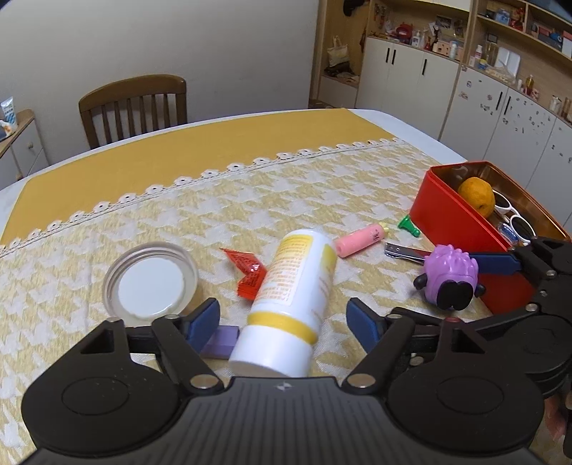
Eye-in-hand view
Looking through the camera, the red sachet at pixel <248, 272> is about 7.5 inches away.
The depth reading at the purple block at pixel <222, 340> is 6.2 inches.
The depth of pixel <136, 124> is 34.3 inches.
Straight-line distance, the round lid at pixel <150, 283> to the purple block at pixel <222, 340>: 2.7 inches.
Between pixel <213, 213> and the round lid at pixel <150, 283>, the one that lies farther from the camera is pixel <213, 213>.
